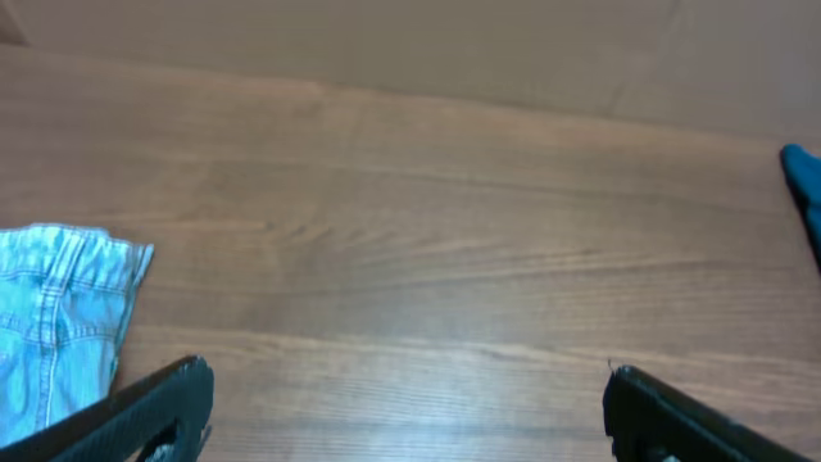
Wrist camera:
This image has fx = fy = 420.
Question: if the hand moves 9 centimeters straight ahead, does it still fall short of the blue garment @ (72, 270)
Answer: Yes.

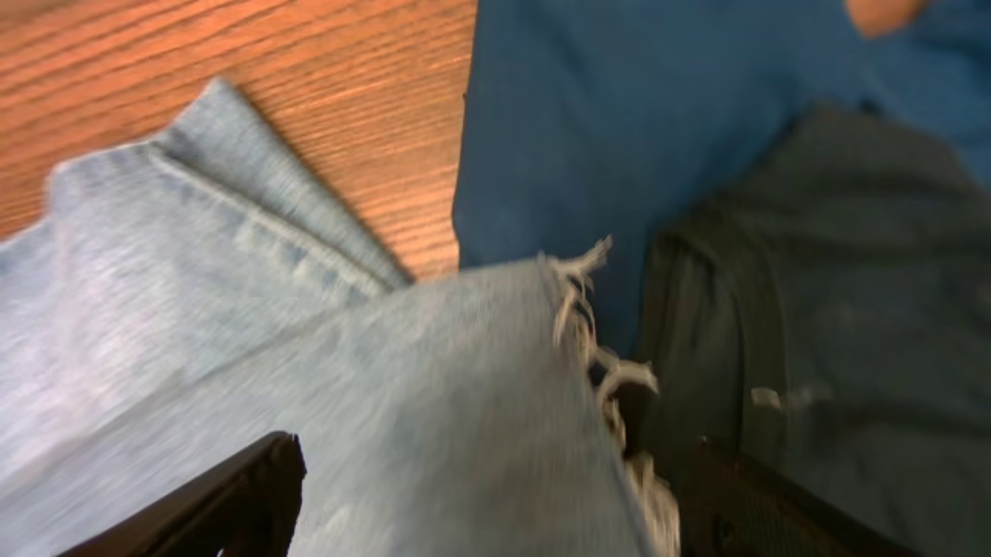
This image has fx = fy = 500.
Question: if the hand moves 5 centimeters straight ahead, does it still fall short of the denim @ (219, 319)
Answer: Yes.

